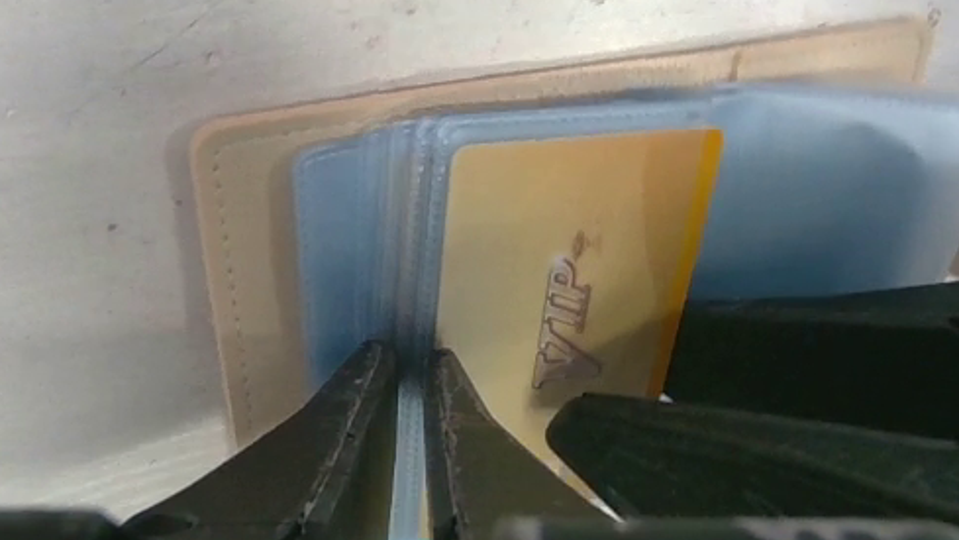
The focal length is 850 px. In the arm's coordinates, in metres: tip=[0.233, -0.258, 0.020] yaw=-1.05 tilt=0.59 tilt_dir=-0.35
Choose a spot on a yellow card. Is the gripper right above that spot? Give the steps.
Yellow card: pixel (577, 211)
Spot straight below the gripper: (380, 328)
Gap right in the picture: about 0.034 m
Gap up in the picture: about 0.022 m
Picture right, in the arm's axes = (cos(yaw), sin(yaw)) = (cos(-1.05), sin(-1.05)) = (0.498, -0.867)
Picture up, in the arm's axes = (-sin(yaw), cos(yaw)) = (0.867, 0.498)
Move = gap right * picture right + gap up * picture up = 0.034 * (0.498, -0.867) + 0.022 * (0.867, 0.498) = (0.036, -0.019) m
Target = tip + move = (0.233, -0.258) + (0.036, -0.019) = (0.269, -0.277) m
Distance to move = sqrt(0.036^2 + (-0.019)^2) = 0.041 m
Lined up (within 0.02 m)? 0.041 >= 0.02, so no
